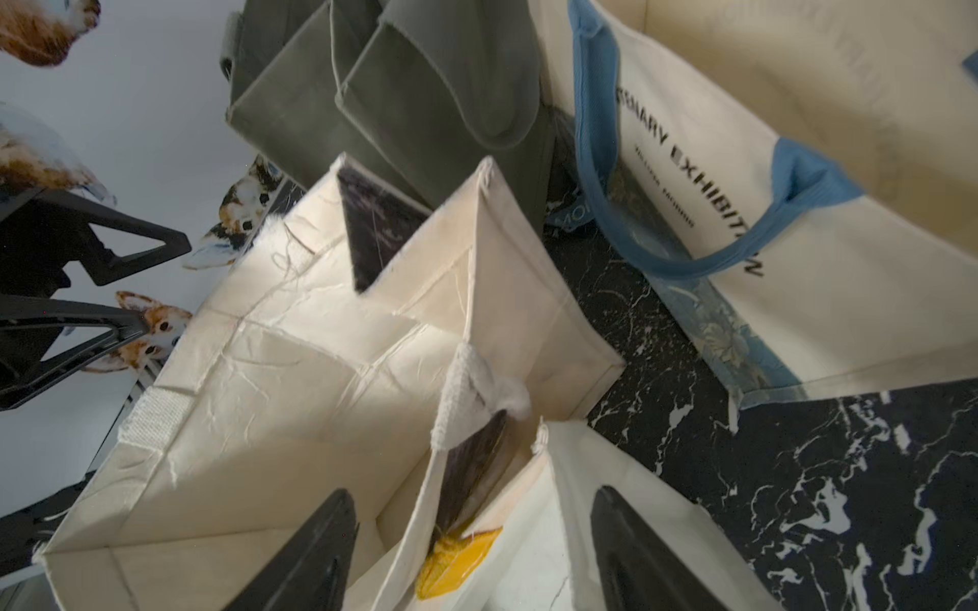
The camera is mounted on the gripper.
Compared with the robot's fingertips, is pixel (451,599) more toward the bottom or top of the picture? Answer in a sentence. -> Pixel (451,599) is closer to the bottom edge than the robot's fingertips.
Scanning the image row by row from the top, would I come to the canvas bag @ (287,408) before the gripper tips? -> Yes.
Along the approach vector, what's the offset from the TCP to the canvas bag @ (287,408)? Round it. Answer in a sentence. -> The forward offset of the canvas bag @ (287,408) from the gripper's fingertips along the gripper's pointing direction is 0.16 m.
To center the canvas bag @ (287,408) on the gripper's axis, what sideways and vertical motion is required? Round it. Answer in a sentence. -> Aligning the claw with the canvas bag @ (287,408) in the gripper frame takes 0.16 m left and 0.11 m down.
